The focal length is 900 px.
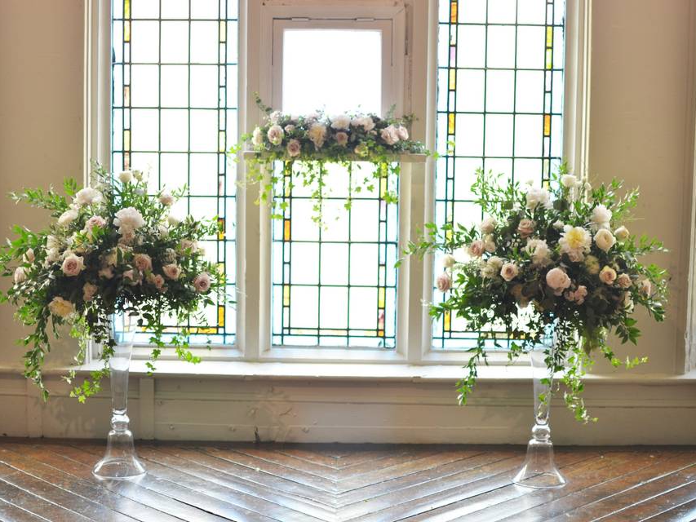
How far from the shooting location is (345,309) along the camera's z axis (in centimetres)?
501

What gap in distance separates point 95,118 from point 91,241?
1216 mm

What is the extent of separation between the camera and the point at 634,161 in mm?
4658

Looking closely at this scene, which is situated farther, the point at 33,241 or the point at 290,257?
the point at 290,257

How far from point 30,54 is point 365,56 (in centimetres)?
175

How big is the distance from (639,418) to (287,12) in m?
2.85

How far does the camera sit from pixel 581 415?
4.11 metres

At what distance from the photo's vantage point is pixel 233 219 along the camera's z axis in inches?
195

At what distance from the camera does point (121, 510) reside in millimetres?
3671

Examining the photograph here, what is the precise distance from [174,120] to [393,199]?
50.9 inches

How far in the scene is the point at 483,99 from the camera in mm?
4923

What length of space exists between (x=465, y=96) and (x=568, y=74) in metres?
0.55

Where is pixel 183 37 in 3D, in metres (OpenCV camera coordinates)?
(-0.90, -1.22, 4.92)

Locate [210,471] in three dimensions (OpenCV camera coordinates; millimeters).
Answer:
(-647, 996, 4259)

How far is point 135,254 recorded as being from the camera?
12.7 ft

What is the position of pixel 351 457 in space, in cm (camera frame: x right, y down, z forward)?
(2, 99, 453)

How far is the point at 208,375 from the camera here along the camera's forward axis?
4.70m

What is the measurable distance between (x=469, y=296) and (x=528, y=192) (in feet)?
1.68

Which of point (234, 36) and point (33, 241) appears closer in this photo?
point (33, 241)

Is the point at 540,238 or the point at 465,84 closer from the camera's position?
the point at 540,238

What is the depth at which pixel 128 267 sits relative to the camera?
3816mm
